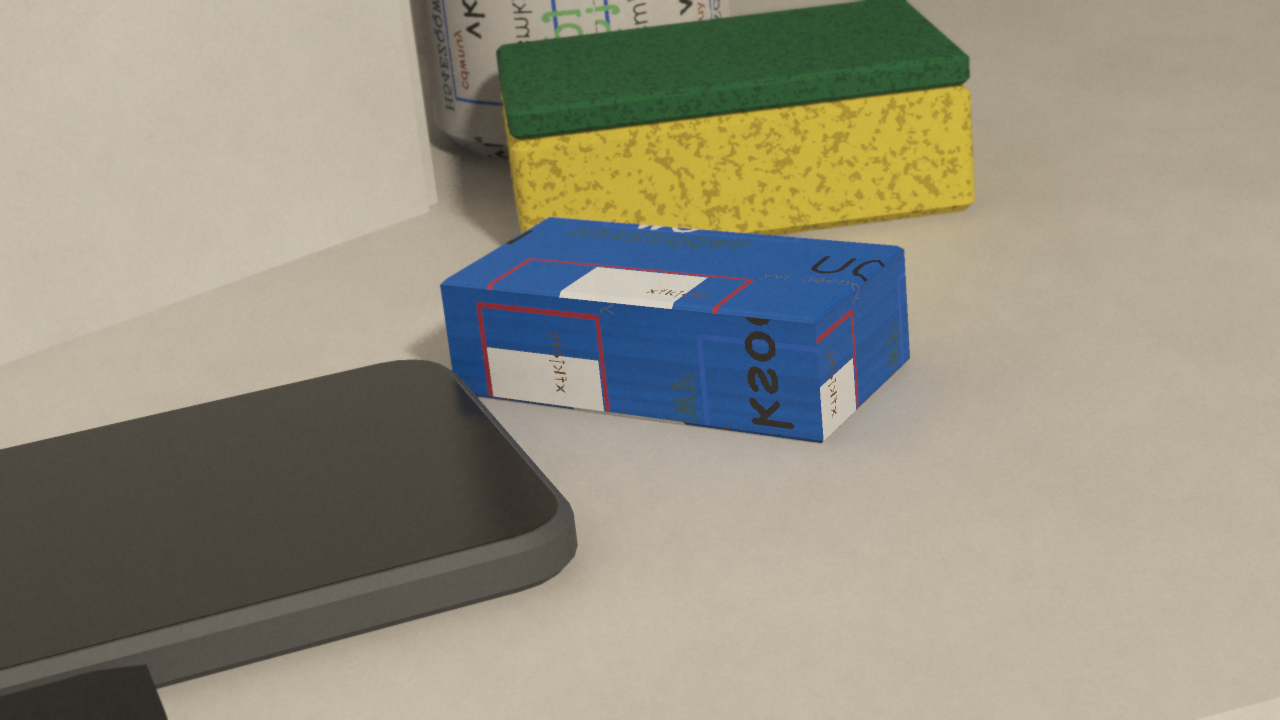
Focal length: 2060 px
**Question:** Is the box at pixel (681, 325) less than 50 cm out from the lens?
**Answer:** Yes

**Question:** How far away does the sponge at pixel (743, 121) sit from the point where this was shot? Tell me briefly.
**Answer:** It's 39.5 cm away.

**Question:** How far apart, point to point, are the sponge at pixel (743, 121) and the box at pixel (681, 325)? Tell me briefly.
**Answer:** My estimate is 8.9 cm.

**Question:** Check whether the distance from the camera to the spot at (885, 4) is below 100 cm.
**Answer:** Yes

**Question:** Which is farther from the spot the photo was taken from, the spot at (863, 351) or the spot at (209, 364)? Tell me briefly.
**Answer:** Probably the spot at (209, 364).

